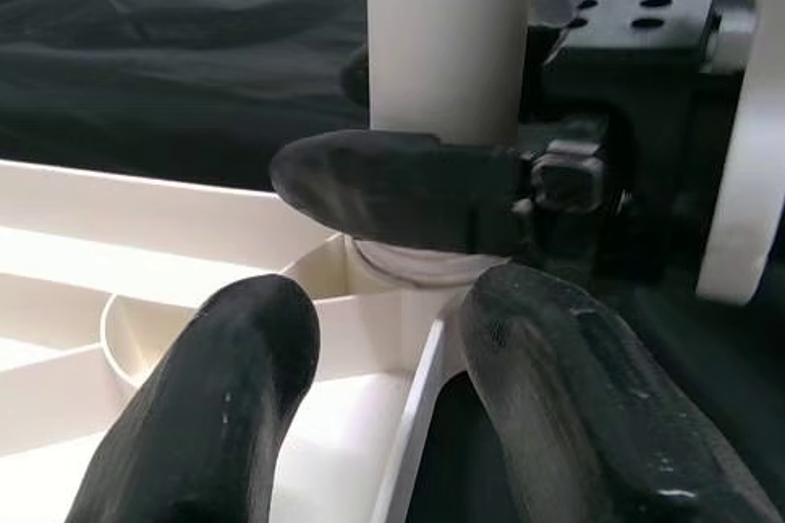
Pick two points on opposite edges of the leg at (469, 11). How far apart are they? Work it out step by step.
True span ≈ 3.0 cm
Opposite edges: (369, 11), (526, 11)
Apparent span = 526 - 369 = 157 px
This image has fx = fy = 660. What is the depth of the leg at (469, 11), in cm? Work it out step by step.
Depth = focal length * true span / apparent span = 660 * 3.0 / 157 = 12.6 cm
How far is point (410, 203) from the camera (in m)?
0.127
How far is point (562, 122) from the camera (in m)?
0.122
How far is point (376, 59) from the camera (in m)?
0.135
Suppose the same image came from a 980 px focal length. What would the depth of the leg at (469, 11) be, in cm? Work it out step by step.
Depth = focal length * true span / apparent span = 980 * 3.0 / 157 = 18.7 cm
